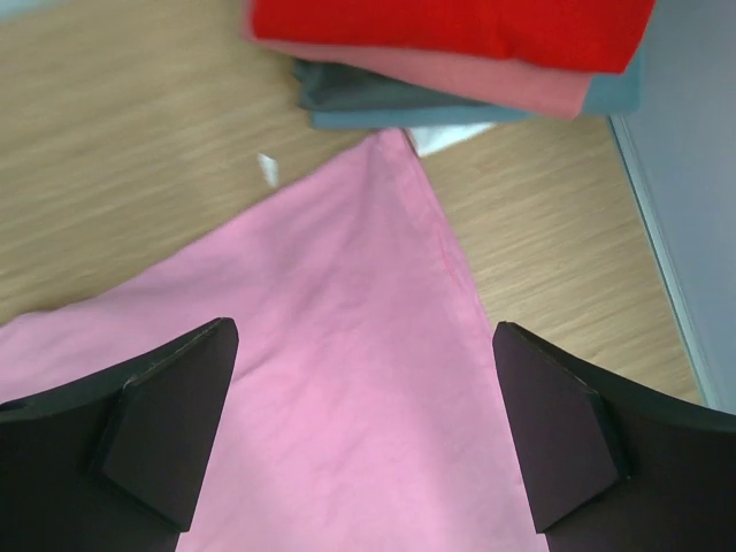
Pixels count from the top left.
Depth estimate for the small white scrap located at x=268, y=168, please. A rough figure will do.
Along the camera's viewing axis, the small white scrap located at x=268, y=168 is 371 mm out.

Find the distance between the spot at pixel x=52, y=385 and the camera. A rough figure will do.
The spot at pixel x=52, y=385 lies at roughly 363 mm from the camera.

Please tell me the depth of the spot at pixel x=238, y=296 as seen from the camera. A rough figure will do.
The spot at pixel x=238, y=296 has a depth from the camera of 374 mm.

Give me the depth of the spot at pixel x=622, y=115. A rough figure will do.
Judging by eye, the spot at pixel x=622, y=115 is 408 mm from the camera.

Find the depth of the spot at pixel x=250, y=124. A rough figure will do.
From where the picture was taken, the spot at pixel x=250, y=124 is about 368 mm away.

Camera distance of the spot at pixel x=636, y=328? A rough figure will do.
The camera is separated from the spot at pixel x=636, y=328 by 419 mm.

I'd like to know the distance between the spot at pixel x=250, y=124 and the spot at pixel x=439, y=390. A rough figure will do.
The distance separating the spot at pixel x=250, y=124 and the spot at pixel x=439, y=390 is roughly 278 mm.

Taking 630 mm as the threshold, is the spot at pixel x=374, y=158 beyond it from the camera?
No.

